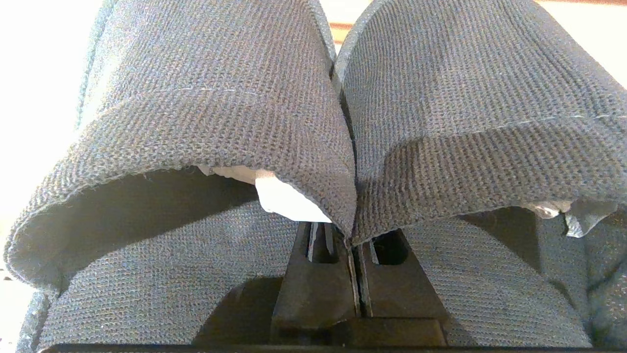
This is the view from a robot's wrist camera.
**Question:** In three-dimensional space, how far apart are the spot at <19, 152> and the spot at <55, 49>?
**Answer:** 8.7 in

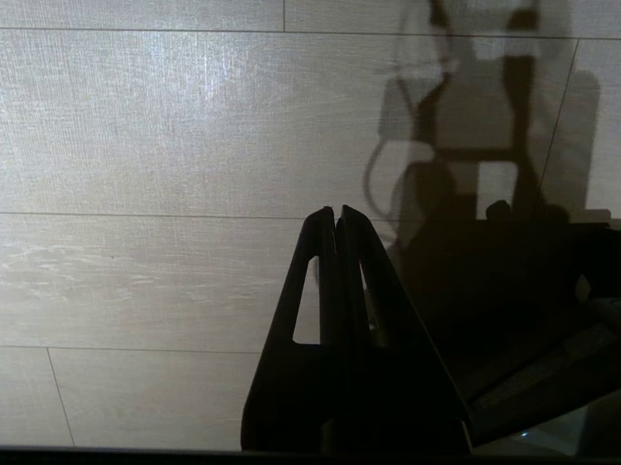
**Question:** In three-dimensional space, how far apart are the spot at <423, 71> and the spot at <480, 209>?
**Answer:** 6.6 in

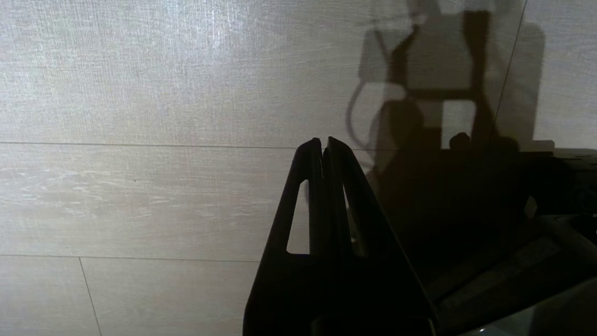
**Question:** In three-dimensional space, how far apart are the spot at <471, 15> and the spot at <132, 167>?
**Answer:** 18.9 in

